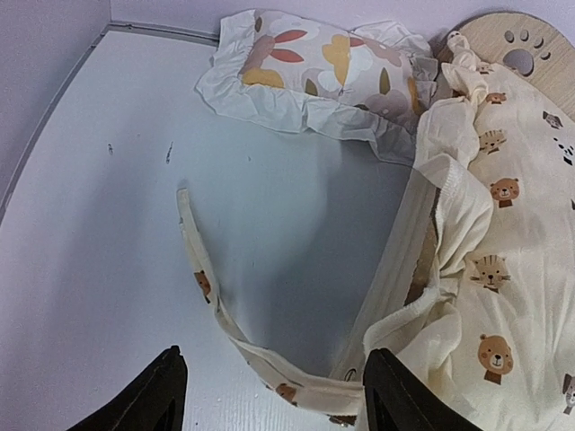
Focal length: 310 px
Side offset from my fingertips to the leaf-print pillow seen at (314,67)? (Unit: cm)
Right by 3.9 centimetres.
Going 50 centimetres along the direction the fingers point: short of the leaf-print pillow seen at (314,67) still?
No.
wrist cam: the leaf-print pillow seen at (314,67) above or below the jaws' center line, how far
(Unit: cm)
Up by 9.7 centimetres.
